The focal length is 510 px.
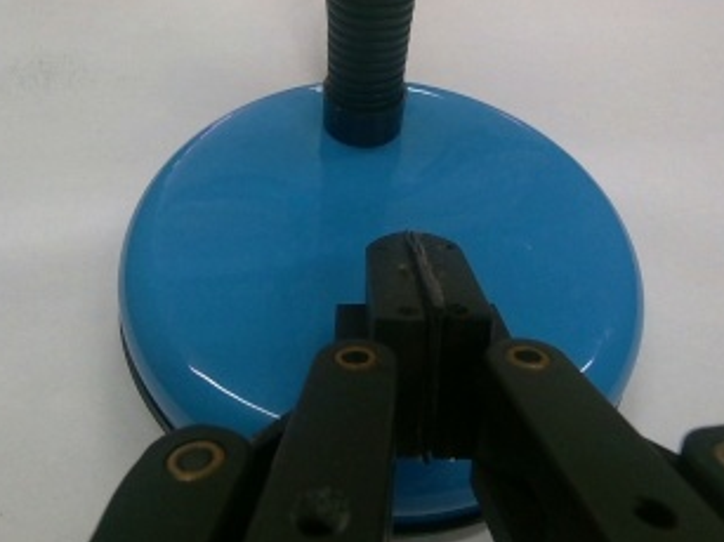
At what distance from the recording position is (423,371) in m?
0.078

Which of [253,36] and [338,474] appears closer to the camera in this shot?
[338,474]

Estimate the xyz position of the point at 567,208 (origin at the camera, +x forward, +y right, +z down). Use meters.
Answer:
(0.141, 0.056, -0.017)

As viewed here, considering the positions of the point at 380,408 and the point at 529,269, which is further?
the point at 529,269

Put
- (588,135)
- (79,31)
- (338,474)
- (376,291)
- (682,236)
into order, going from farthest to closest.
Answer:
(79,31)
(588,135)
(682,236)
(376,291)
(338,474)

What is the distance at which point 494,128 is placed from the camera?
0.520 feet

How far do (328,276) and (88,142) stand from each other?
0.391ft

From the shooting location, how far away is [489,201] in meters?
0.140

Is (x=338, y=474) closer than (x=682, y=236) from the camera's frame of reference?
Yes

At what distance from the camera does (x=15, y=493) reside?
0.110 meters

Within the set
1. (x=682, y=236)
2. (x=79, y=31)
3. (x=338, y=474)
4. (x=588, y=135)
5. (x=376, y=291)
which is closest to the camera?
(x=338, y=474)

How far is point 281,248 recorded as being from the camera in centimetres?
12.7

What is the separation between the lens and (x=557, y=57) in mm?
233

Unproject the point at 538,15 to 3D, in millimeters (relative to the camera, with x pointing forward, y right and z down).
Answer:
(257, 89, -129)

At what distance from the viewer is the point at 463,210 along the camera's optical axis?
0.137m

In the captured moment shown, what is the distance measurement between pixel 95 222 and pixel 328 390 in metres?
0.127

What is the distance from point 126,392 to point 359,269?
65mm

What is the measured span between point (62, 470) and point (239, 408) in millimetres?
47

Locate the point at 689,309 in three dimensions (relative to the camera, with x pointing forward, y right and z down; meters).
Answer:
(0.151, 0.097, 0.011)

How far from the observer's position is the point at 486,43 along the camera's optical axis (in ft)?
0.778

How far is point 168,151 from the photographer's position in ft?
0.595

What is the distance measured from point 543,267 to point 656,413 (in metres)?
0.048

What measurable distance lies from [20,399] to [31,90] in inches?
5.40
